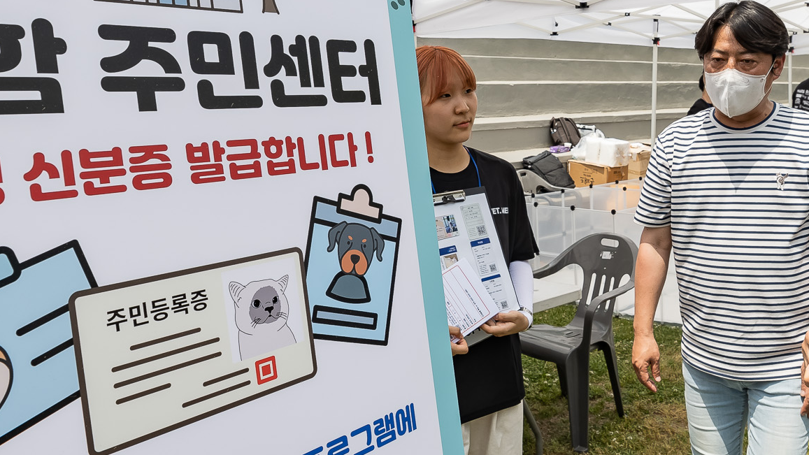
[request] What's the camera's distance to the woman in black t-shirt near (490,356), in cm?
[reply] 219.2
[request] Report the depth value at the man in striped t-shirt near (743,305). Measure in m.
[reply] 2.210
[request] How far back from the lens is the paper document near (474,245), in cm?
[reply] 210.7
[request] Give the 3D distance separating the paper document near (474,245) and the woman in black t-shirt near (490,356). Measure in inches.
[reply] 11.3
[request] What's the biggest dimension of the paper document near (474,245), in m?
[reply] 0.308
